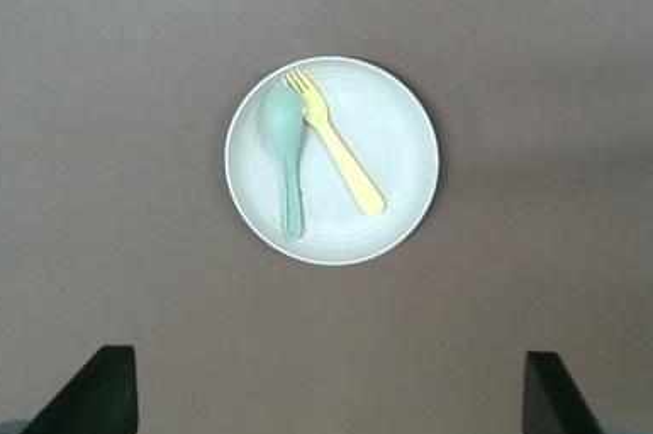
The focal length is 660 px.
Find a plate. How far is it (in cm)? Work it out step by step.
Position in the image: (377, 116)
Endpoints: (226, 161), (438, 161)
Size in the image = 438 - 226 = 212 px
Actual size ≈ 20.1 cm
Depth = focal length × actual size / size in the image = 660 × 20.1 / 212 = 62.6 cm
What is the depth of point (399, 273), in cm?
65.7
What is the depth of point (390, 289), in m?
0.660
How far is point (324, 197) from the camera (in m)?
0.641
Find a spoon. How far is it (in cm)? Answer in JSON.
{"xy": [284, 109], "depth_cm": 60.5}
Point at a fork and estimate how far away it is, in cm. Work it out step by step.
Position in the image: (318, 116)
Endpoints: (292, 70), (377, 214)
Size in the image = √((377 - 292)² + (214 - 70)²) = 167 px
Actual size ≈ 16.0 cm
Depth = focal length × actual size / size in the image = 660 × 16.0 / 167 = 63.2 cm
